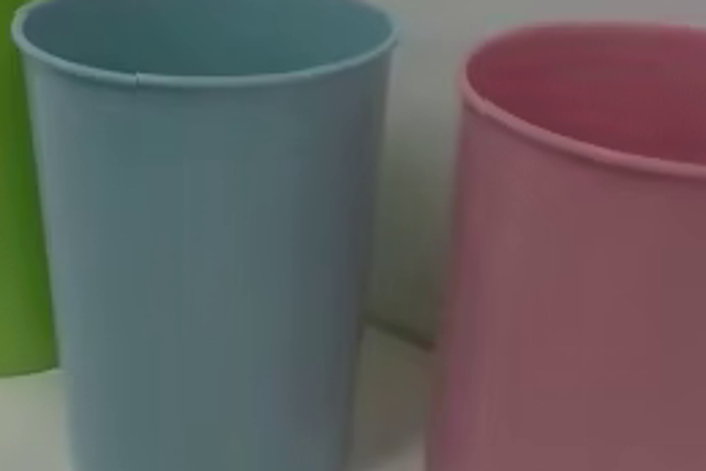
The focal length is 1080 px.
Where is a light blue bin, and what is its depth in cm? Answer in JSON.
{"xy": [205, 202], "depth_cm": 42.2}
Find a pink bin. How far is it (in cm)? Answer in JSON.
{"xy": [641, 287], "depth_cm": 36.2}
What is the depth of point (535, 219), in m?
0.37
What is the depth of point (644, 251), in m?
0.35
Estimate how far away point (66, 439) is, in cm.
57.7
